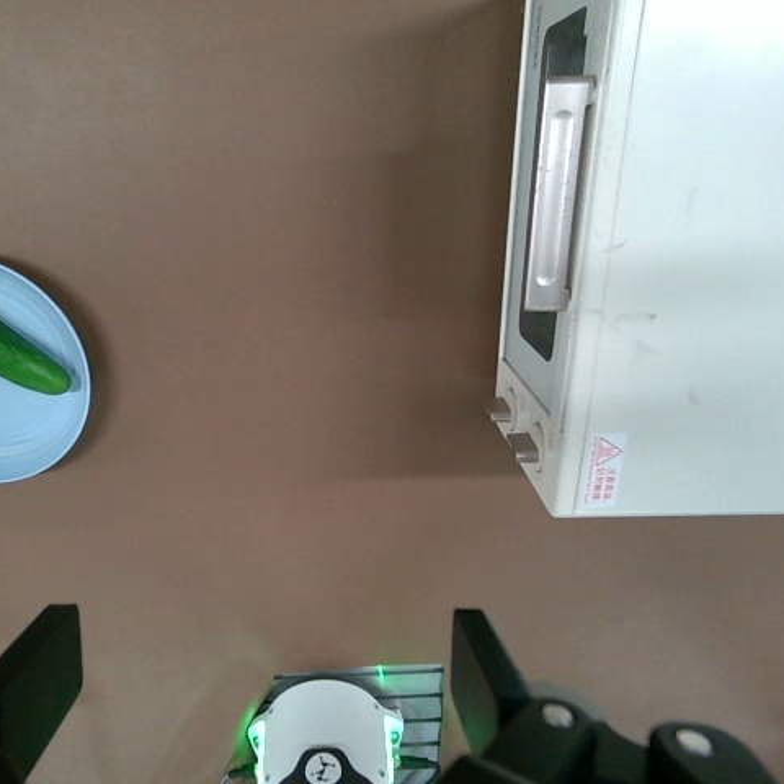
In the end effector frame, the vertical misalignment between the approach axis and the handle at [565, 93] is 193 millimeters up.
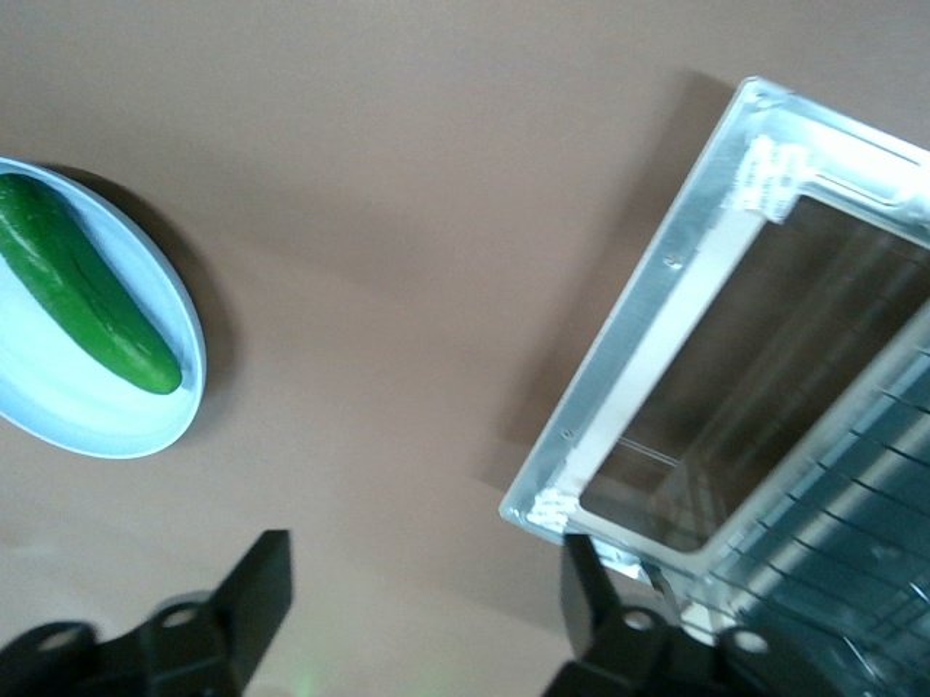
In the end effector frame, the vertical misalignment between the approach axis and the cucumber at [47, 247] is 91 millimeters up.
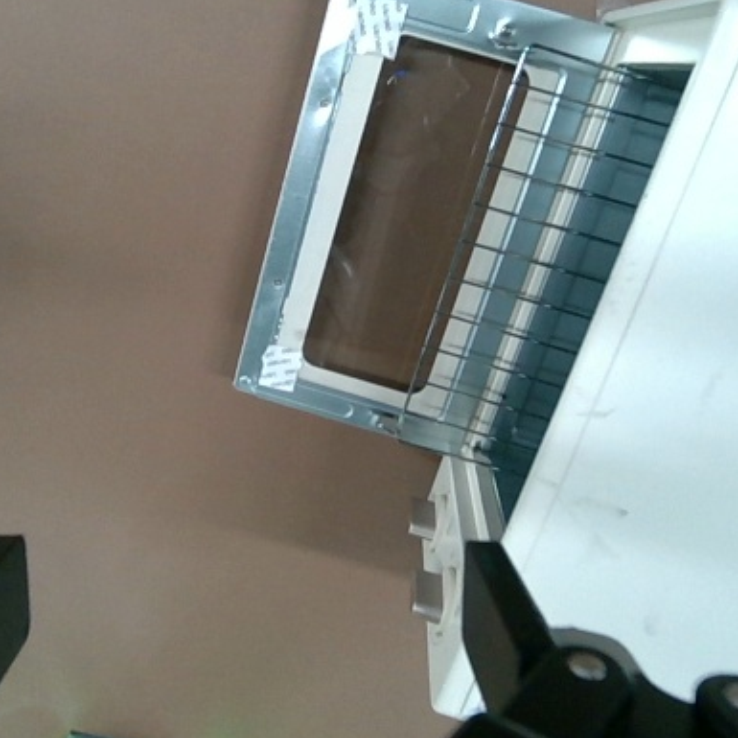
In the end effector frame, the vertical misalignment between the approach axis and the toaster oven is 33 millimeters up.
